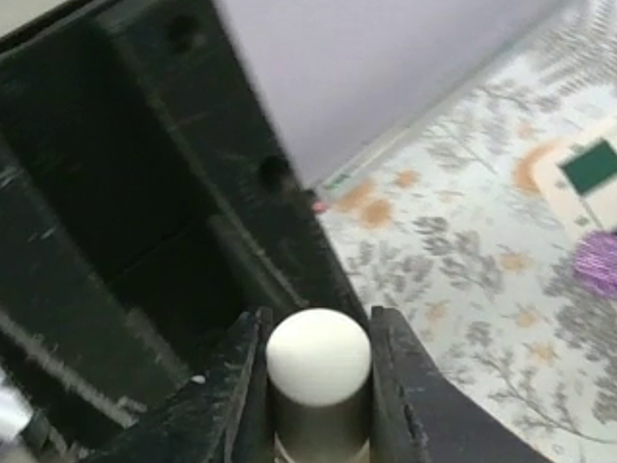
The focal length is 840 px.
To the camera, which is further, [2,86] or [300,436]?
[2,86]

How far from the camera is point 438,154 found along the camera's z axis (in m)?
0.676

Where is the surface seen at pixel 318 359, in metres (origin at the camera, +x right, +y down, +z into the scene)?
(0.001, 0.018, 0.120)

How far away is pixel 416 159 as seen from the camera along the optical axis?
2.253 ft

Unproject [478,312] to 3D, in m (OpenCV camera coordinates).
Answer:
(0.115, 0.055, 0.565)

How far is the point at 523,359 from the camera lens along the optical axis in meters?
0.524

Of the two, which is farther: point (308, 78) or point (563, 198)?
point (308, 78)

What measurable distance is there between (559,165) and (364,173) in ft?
0.625

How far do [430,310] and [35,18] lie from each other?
457 mm

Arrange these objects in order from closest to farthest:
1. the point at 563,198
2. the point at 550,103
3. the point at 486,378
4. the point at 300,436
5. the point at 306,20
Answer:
the point at 300,436 < the point at 486,378 < the point at 563,198 < the point at 550,103 < the point at 306,20

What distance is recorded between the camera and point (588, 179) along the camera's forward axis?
57.2cm

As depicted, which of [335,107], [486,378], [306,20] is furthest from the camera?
[335,107]

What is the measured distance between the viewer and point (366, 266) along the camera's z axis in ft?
2.142

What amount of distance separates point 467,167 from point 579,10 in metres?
0.164

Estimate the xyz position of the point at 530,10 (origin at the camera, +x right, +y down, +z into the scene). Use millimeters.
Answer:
(193, -191, 718)

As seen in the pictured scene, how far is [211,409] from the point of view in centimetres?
9.6

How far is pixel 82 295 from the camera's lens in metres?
0.149

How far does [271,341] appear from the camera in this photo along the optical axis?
12.4cm

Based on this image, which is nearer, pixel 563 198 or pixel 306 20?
pixel 563 198

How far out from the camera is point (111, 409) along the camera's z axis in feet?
0.481

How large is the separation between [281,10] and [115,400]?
0.593 m

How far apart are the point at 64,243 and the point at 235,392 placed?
0.061m

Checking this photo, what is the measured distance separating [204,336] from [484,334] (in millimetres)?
391
